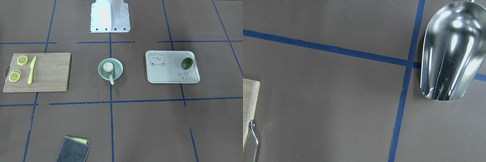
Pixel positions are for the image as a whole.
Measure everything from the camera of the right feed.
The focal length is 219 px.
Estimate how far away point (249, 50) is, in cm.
35.1
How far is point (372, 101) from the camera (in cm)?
35.6
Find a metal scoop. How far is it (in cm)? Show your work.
Location: (453, 53)
Edge pixels: (428, 97), (475, 3)
Size in the image = √((475 - 428)² + (97 - 3)²) = 105 px
Actual size ≈ 14.9 cm
Distance from the camera = focal length · actual size / size in the image = 219 · 14.9 / 105 = 31.1 cm
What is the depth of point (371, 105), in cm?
35.6
